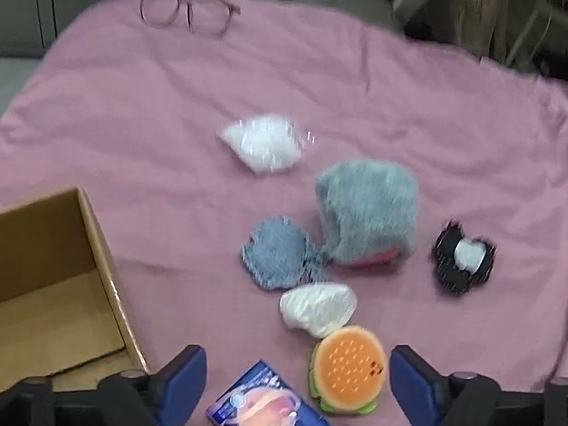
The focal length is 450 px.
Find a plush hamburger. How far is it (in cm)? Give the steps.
Location: (349, 362)
Endpoints: (346, 413), (349, 326)
Size in pixels = sqrt((349 - 346)^2 + (413 - 326)^2) = 87 px
Physical size: about 6.0 cm
Depth = focal length * physical size / size in pixels = 450 * 6.0 / 87 = 31.0 cm
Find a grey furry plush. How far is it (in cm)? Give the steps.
Location: (365, 198)
Endpoints: (320, 216), (418, 202)
Size in pixels = sqrt((418 - 320)^2 + (216 - 202)^2) = 99 px
Physical size: about 7.6 cm
Depth = focal length * physical size / size in pixels = 450 * 7.6 / 99 = 34.5 cm
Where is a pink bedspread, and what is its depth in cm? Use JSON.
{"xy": [123, 112], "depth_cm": 41.9}
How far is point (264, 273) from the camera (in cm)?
33.6
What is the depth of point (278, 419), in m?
0.275
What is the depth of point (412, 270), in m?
0.372
